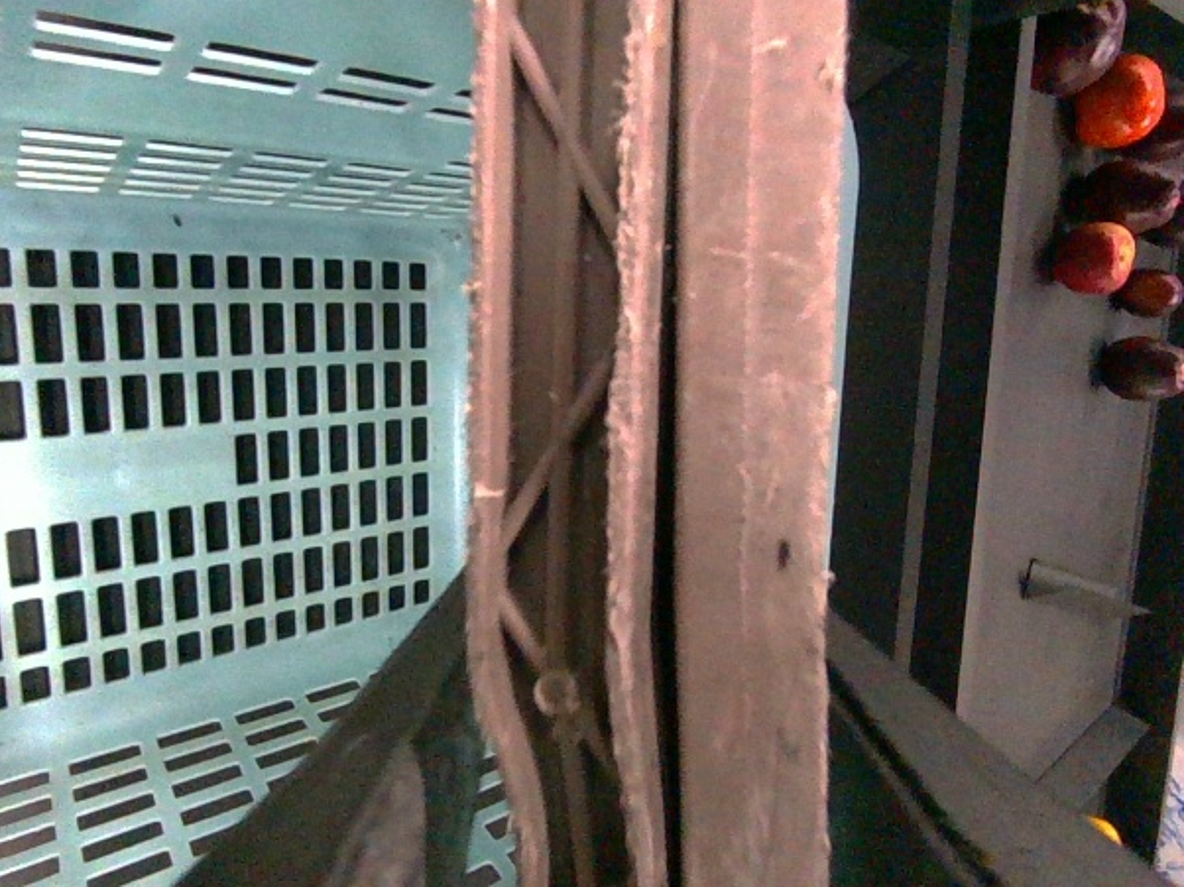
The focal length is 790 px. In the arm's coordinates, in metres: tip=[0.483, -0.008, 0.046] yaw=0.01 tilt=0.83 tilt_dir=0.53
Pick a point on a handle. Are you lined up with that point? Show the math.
Handle: pixel (752, 437)
Where the gripper would land if it went straight down: (80, 392)
Offset right in the picture: about -0.010 m (measured parallel to the ground, though from here the point appears right of the landing spot)
Offset up in the picture: about 0.024 m (measured parallel to the ground, though from here the point appears below the landing spot)
Picture right, in the arm's axes = (cos(yaw), sin(yaw)) = (cos(0.01), sin(0.01)) = (1.000, 0.010)
Picture up, in the arm's axes = (-sin(yaw), cos(yaw)) = (-0.010, 1.000)
Move = offset right * picture right + offset up * picture up = -0.010 * (1.000, 0.010) + 0.024 * (-0.010, 1.000) = (-0.010, 0.024) m
New position = tip + move = (0.483, -0.008) + (-0.010, 0.024) = (0.473, 0.016) m
Length of the move = sqrt((-0.010)^2 + 0.024^2) = 0.026 m
Lined up (within 0.02 m)? 0.026 >= 0.02, so no
